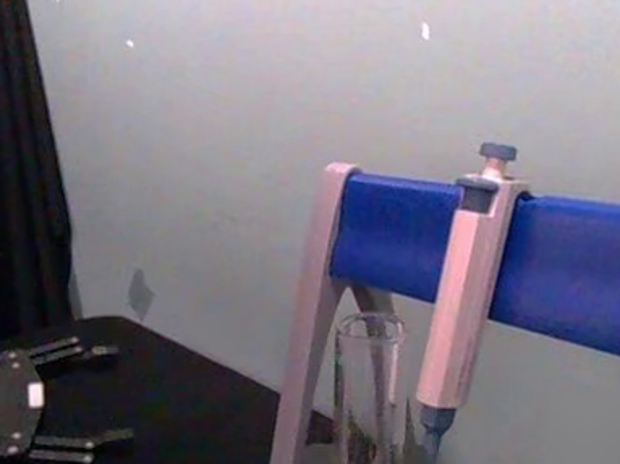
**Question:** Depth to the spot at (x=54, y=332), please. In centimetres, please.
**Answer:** Looks like 87.6cm.

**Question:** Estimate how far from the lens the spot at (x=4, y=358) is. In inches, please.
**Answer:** I'd estimate 16.7in.

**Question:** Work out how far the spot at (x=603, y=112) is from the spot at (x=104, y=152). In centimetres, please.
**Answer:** I'd say 65.7cm.

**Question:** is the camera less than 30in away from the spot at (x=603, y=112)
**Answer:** yes

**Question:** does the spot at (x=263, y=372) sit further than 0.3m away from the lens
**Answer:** yes

